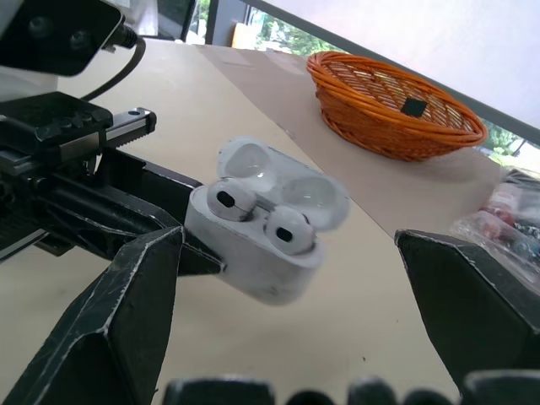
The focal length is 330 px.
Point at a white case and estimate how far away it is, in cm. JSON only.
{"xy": [254, 257], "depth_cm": 11.3}
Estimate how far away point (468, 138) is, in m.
0.401
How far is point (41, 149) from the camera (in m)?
0.110
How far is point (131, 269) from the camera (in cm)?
6.9
